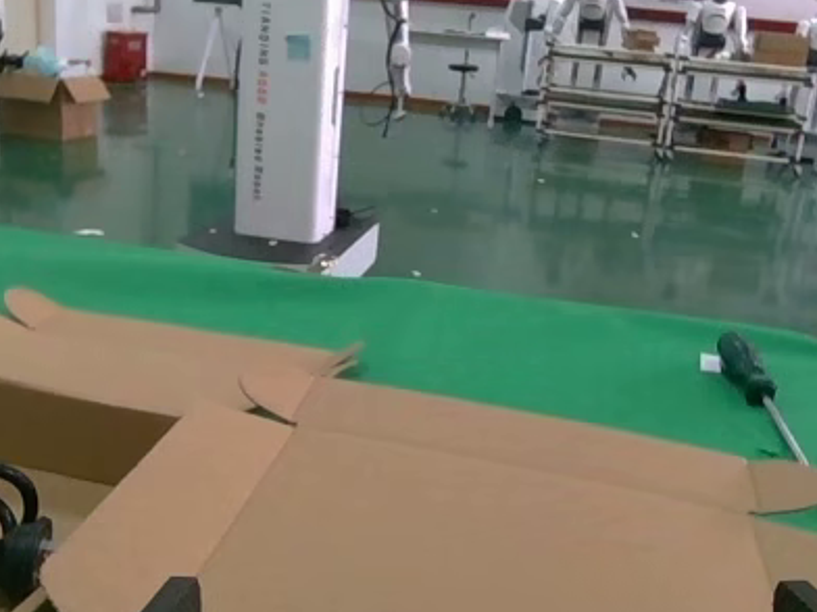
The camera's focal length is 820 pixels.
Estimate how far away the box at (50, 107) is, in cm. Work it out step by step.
Physical span ≈ 60.6 cm
Edges: (0, 105), (100, 109)
Apparent span = √((100 − 0)² + (109 − 105)²) = 100 px
Distance = focal length × physical span ÷ apparent span = 820 × 60.6 ÷ 100 = 496.9 cm
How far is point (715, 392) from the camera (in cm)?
65.4
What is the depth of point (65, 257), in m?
0.823
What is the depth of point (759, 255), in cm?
395.7
